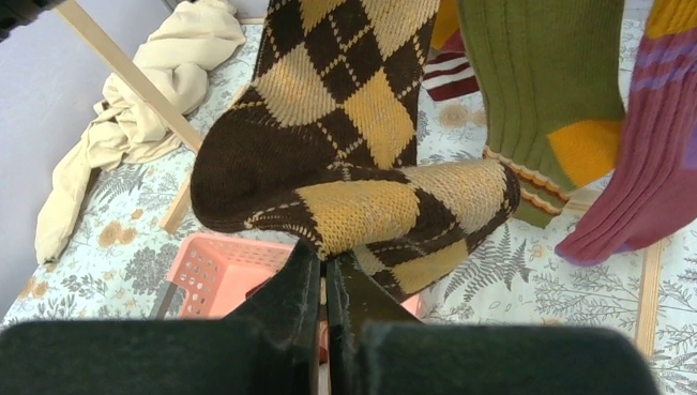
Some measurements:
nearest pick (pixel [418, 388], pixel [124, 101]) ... pixel [418, 388]
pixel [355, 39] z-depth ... 0.189 m
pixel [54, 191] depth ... 0.774 m
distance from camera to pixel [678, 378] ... 0.404 m
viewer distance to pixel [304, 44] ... 0.176 m
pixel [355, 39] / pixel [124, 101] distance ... 0.718 m
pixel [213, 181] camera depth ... 0.148 m
